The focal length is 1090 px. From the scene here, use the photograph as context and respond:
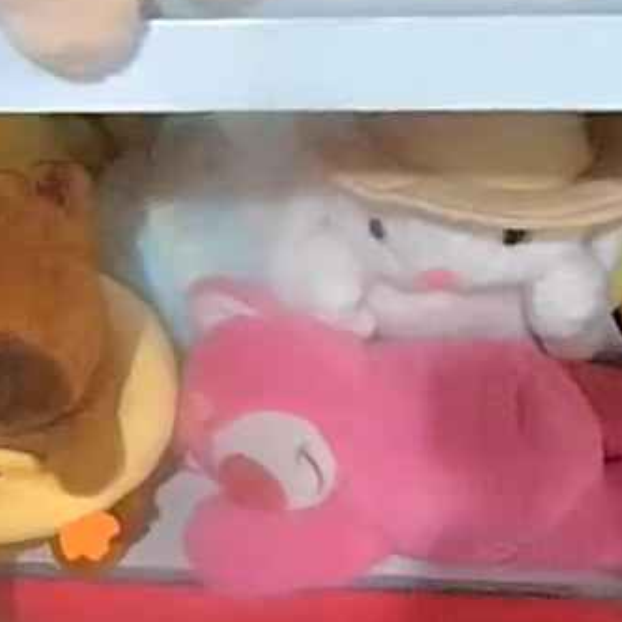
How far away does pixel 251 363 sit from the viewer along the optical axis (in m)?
0.52

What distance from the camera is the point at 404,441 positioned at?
0.52 metres

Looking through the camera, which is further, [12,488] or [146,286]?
[146,286]

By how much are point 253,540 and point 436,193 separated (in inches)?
7.23

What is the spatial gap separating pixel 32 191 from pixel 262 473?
169mm

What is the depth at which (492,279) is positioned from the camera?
1.693 ft

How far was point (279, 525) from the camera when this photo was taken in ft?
1.69

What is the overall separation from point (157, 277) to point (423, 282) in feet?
0.45

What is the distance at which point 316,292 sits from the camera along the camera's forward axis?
0.54 m

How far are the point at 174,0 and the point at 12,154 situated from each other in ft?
0.85

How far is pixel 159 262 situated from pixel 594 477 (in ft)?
0.79

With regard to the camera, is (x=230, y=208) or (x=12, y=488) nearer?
(x=12, y=488)

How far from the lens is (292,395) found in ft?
1.72

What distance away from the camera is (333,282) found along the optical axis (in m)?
0.54

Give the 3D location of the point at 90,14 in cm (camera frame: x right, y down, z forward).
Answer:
(-6.6, -8.8, 33.0)

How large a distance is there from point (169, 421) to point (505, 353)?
0.16 metres

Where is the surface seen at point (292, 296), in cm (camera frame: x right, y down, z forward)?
(-0.9, -0.7, 53.0)

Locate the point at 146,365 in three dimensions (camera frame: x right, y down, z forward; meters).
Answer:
(-0.079, 0.026, 0.518)

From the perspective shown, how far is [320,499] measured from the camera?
51.5cm

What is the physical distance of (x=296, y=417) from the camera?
0.52 meters
